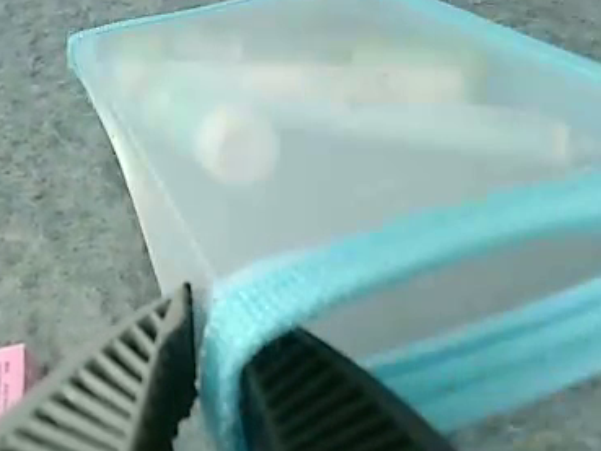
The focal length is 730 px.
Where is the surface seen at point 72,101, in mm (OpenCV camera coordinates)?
(-82, -45, 260)

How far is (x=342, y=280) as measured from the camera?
11.1 centimetres

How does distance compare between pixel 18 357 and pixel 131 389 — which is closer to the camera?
pixel 131 389

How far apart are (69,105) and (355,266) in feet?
0.593

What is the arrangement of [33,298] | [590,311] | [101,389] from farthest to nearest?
[33,298] → [590,311] → [101,389]

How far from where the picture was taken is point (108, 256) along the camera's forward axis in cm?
22.6

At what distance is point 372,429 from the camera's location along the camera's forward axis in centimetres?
9.2

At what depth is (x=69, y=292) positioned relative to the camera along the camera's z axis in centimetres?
22.2

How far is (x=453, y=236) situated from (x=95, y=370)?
58 mm

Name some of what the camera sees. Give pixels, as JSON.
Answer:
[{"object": "stationery", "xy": [329, 87]}]

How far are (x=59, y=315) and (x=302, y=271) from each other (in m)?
0.129

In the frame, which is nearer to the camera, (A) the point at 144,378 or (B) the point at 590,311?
(A) the point at 144,378

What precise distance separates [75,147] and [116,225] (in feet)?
0.124

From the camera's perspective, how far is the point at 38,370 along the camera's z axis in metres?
0.204

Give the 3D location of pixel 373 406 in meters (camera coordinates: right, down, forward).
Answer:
(0.009, 0.023, 0.096)

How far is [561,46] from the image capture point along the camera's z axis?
239 millimetres

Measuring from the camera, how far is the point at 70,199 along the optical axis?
9.41 inches

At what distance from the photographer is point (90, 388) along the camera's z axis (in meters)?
0.098
